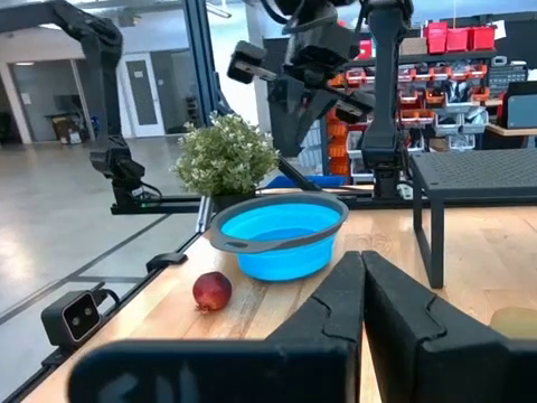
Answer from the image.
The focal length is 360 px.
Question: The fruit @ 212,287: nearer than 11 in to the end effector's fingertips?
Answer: Nope

